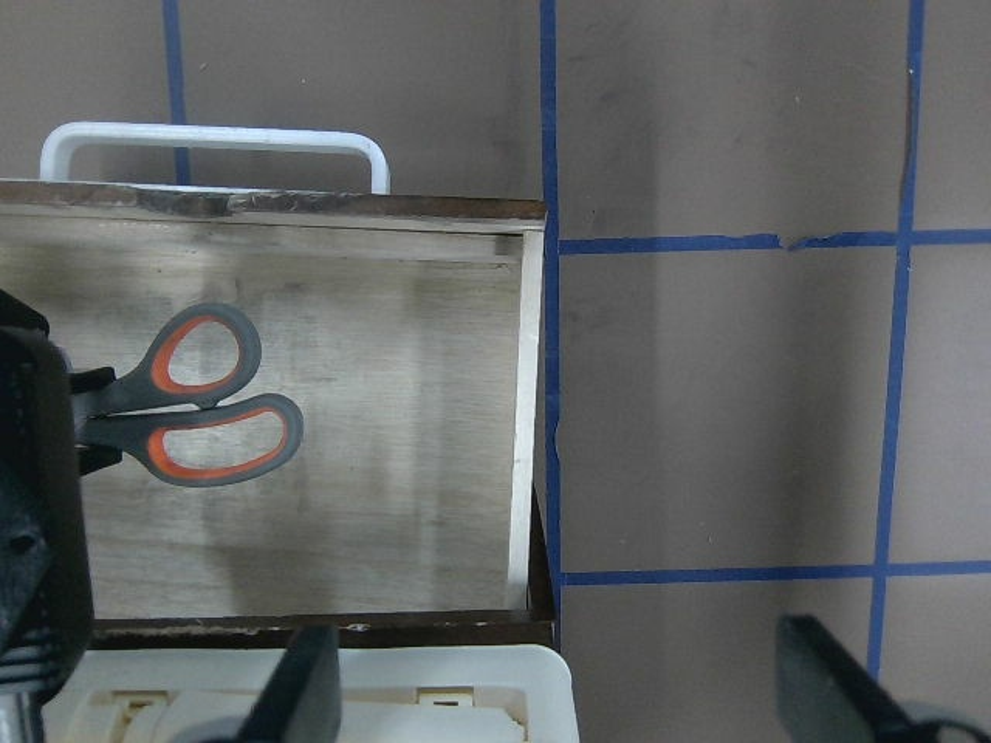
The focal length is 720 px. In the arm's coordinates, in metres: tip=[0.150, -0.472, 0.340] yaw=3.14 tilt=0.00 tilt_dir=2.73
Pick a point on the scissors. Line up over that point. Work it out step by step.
Scissors: at (101, 395)
Spot straight below the gripper: (526, 458)
Error right in the image ≈ -0.183 m
Error up in the image ≈ 0.037 m
Image right, in the arm's axes = (cos(yaw), sin(yaw)) = (cos(3.14), sin(3.14)) = (-1.000, 0.002)
Image up, in the arm's axes = (-sin(yaw), cos(yaw)) = (-0.002, -1.000)
Move = error right × image right + error up × image up = -0.183 × (-1.000, 0.002) + 0.037 × (-0.002, -1.000) = (0.183, -0.037) m
Target = tip + move = (0.150, -0.472) + (0.183, -0.037) = (0.333, -0.509) m
Distance to move = √(0.183² + (-0.037)²) = 0.187 m
Lined up before the move (within 0.02 m)? 0.187 ≥ 0.02, so no
